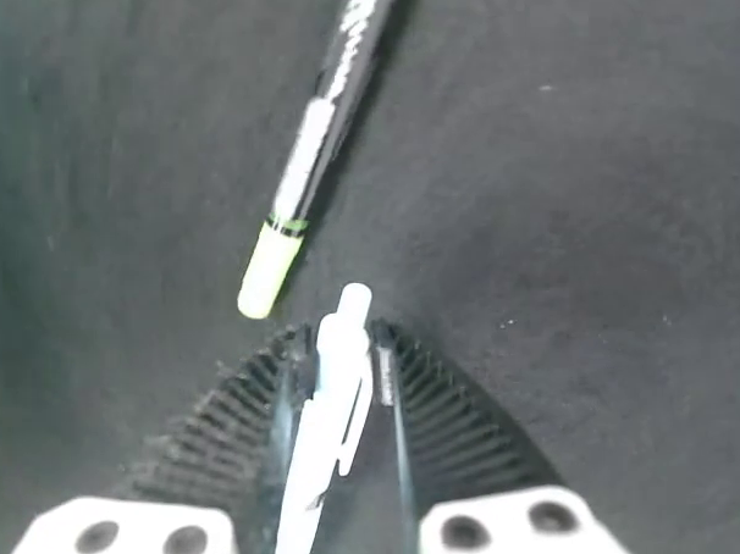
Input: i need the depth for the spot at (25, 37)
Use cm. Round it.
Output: 13
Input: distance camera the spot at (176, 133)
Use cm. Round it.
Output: 13
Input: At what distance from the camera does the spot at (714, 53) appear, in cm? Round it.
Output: 12
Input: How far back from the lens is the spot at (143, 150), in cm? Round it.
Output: 13
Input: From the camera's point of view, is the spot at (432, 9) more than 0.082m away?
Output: yes
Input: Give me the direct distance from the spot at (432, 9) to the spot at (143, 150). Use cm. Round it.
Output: 8
